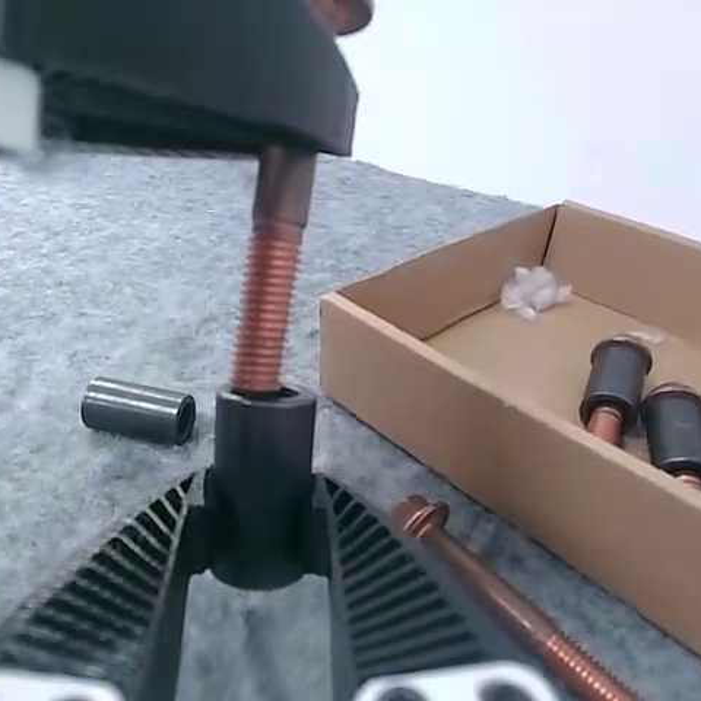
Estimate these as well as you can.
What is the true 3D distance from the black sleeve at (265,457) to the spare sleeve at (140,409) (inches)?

About 4.0 inches.

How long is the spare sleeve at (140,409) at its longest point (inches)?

About 1.4 inches.

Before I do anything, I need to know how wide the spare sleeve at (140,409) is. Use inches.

About 0.6 inches.

